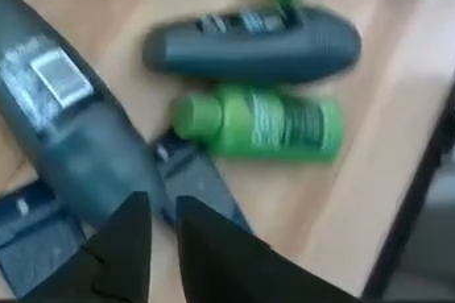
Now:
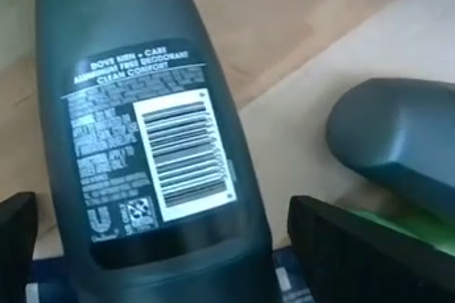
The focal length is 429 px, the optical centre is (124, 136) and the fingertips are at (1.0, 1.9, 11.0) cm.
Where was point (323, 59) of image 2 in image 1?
[127, 28]
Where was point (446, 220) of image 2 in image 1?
[225, 78]
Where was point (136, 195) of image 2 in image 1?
[46, 101]
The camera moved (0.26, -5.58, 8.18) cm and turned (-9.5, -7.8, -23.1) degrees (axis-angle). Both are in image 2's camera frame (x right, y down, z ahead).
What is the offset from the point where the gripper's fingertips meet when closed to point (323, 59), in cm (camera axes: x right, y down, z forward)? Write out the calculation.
In image 1: (127, 28)
Lens distortion: small
Without the rotation = (127, 28) rotated by (9.5, 7.8, 23.1) degrees = (247, -29)
Parallax in y = -29 - 59 = -88 px
Pixels from centre = -29 - 136 = -165 px
Depth = (focal length · move down - pixels from centre · move ahead) / parallax = (429 · (-5.58) - (-165) · 8.18) / (-88) = (-2393.82 - (-1349.7)) / (-88) = -1044.12 / (-88) = 11.9 cm
Right of the camera = (x - centre x) · depth / focal length = (323 - 124) · 11.9 / 429 = 5.5 cm
Down from the camera = (y - centre y) · depth / focal length = (59 - 136) · 11.9 / 429 = -2.1 cm
From the fingertips = (right, down, depth) - fingertips = (5.5, -2.1, 11.9) - (1.0, 1.9, 11.0) = (4.5, -4.0, 0.9) cm
If I closed now, would that point be between the fingertips? no
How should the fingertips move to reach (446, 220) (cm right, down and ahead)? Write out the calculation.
In image 1: (225, 78)
Lens distortion: small
Without the rotation = (225, 78) rotated by (9.5, 7.8, 23.1) degrees = (323, 61)
Parallax in y = 61 - 220 = -159 px
Pixels from centre = 61 - 136 = -75 px
Depth = (focal length · move down - pixels from centre · move ahead) / parallax = (429 · (-5.58) - (-75) · 8.18) / (-159) = (-2393.82 - (-613.5)) / (-159) = -1780.32 / (-159) = 11.2 cm
Right of the camera = (x - centre x) · depth / focal length = (446 - 124) · 11.2 / 429 = 8.4 cm
Down from the camera = (y - centre y) · depth / focal length = (220 - 136) · 11.2 / 429 = 2.2 cm
From the fingertips = (right, down, depth) - fingertips = (8.4, 2.2, 11.2) - (1.0, 1.9, 11.0) = (7.4, 0.3, 0.2) cm
If I closed now, would that point be between the fingertips? no
